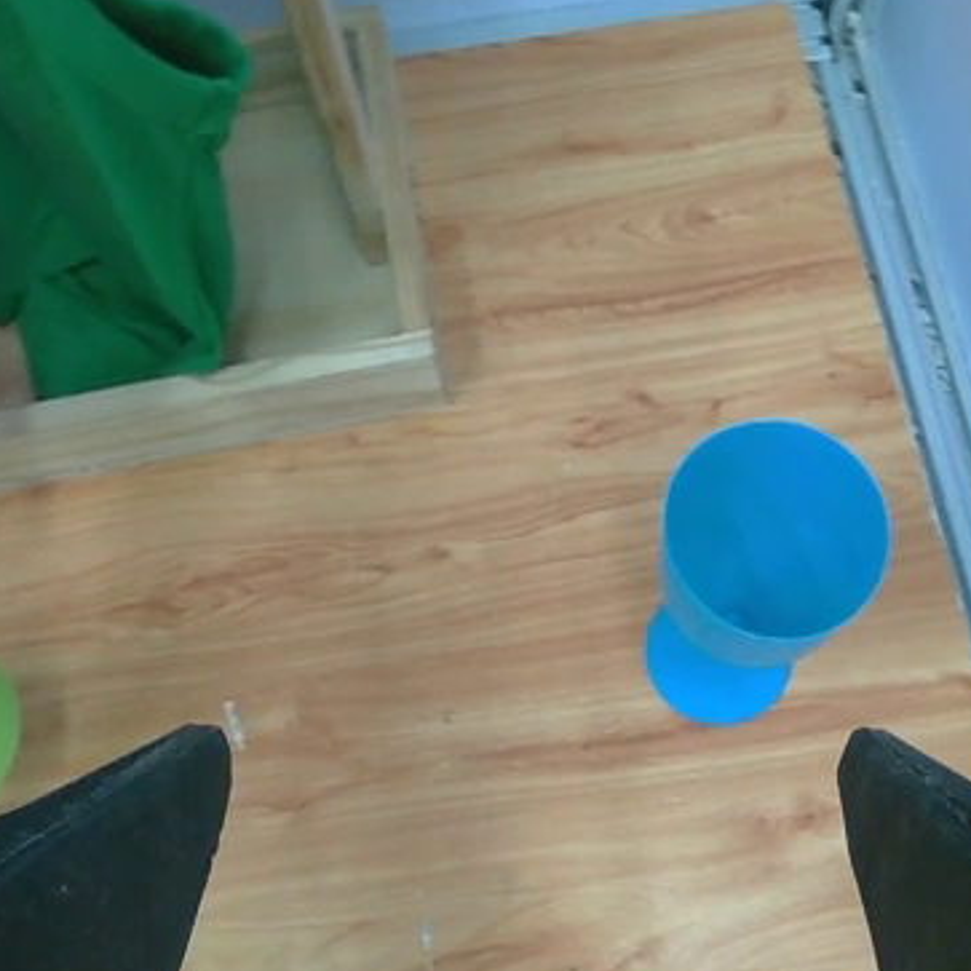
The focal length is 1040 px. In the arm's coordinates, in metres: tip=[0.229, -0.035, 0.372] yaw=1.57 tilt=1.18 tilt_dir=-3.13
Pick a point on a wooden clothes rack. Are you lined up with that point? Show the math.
Wooden clothes rack: at (335, 105)
Spot straight below the gripper: (581, 895)
Offset right in the picture ~ -0.112 m
Offset up in the picture ~ 0.349 m
Picture right, in the arm's axes = (cos(yaw), sin(yaw)) = (cos(1.57), sin(1.57)) = (0.001, 1.000)
Picture up, in the arm's axes = (-sin(yaw), cos(yaw)) = (-1.000, 0.001)
Move = offset right * picture right + offset up * picture up = -0.112 * (0.001, 1.000) + 0.349 * (-1.000, 0.001) = (-0.349, -0.112) m
Goal = tip + move = (0.229, -0.035) + (-0.349, -0.112) = (-0.120, -0.147) m
Length of the move = sqrt((-0.349)**2 + (-0.112)**2) = 0.367 m
Lined up (within 0.02 m)? 0.367 >= 0.02, so no
